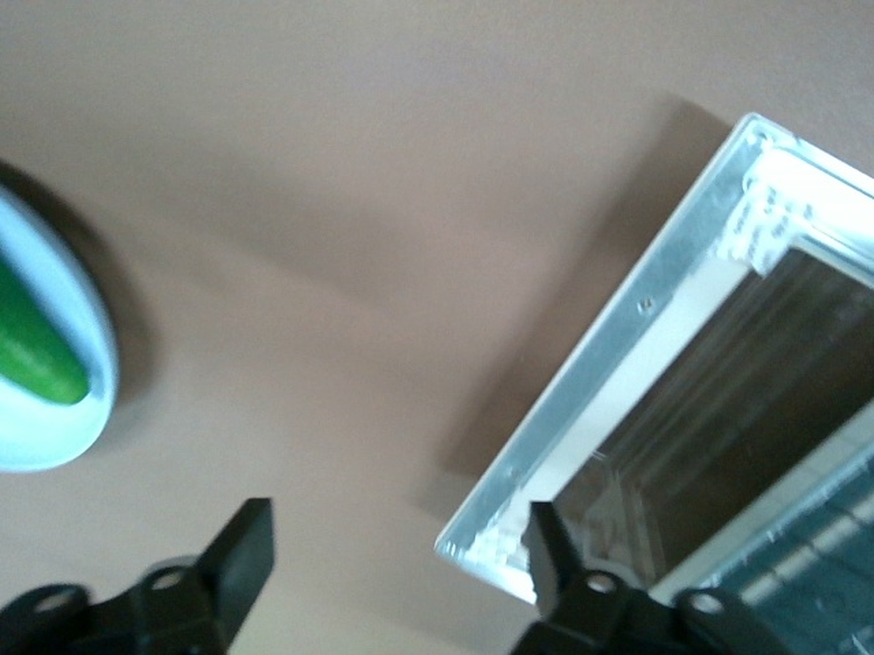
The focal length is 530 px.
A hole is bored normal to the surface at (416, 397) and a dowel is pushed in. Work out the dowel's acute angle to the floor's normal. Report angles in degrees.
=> 0
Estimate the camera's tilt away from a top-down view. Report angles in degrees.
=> 29
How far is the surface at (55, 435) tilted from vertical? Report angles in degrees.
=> 55
